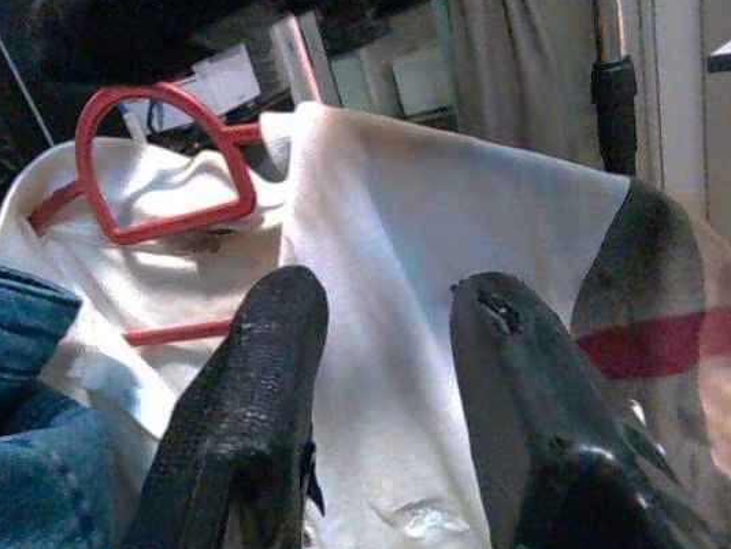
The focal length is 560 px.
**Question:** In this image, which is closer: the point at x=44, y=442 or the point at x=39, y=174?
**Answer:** The point at x=44, y=442 is closer to the camera.

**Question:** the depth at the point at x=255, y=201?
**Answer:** Close to 231 mm.

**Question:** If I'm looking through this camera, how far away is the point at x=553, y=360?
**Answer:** I'd estimate 70 mm.

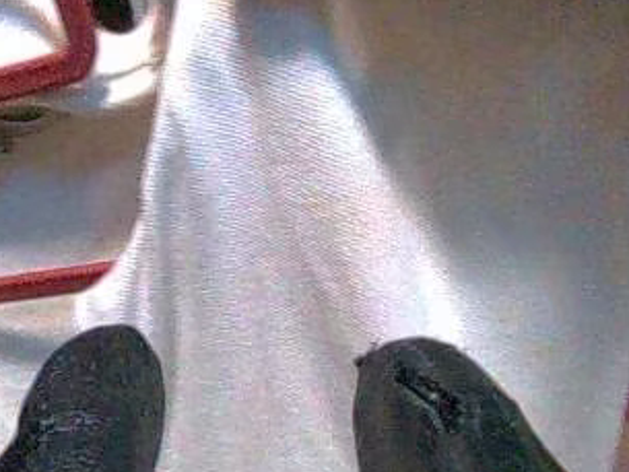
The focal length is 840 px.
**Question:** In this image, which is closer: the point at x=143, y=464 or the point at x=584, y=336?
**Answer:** The point at x=143, y=464 is closer to the camera.

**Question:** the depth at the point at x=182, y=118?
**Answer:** Close to 156 mm.

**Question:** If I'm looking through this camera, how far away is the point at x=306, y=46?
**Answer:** I'd estimate 155 mm.

